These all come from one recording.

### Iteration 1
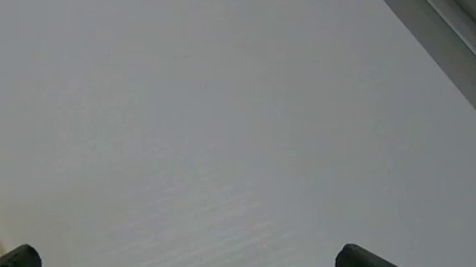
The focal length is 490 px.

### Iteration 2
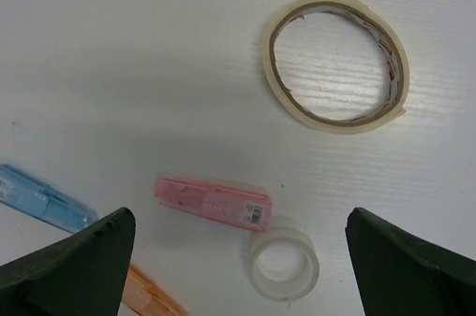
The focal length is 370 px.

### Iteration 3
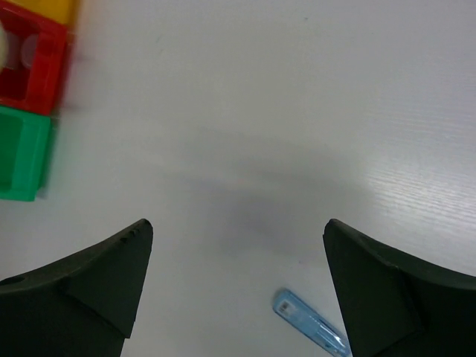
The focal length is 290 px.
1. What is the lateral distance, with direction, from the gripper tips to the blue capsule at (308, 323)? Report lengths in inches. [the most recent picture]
3 right
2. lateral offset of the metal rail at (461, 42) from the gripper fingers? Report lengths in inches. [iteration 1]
7 right
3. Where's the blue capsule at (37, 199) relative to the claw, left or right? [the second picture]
left
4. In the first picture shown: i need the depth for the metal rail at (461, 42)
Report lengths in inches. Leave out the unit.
12
